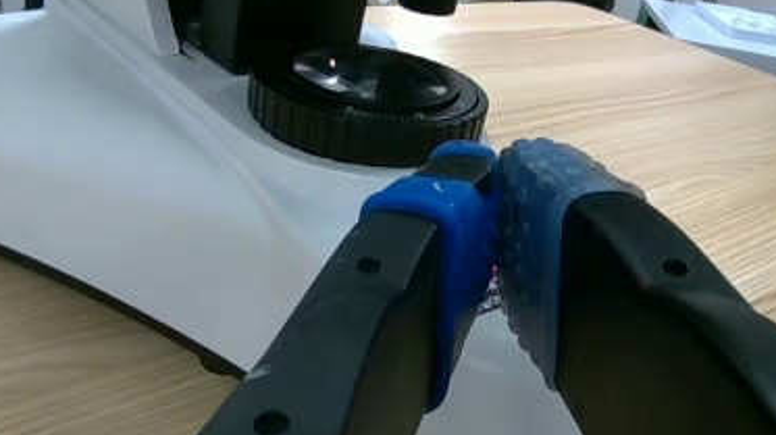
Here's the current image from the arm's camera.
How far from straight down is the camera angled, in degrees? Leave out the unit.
62

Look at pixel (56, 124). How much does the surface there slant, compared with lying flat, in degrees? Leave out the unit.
28

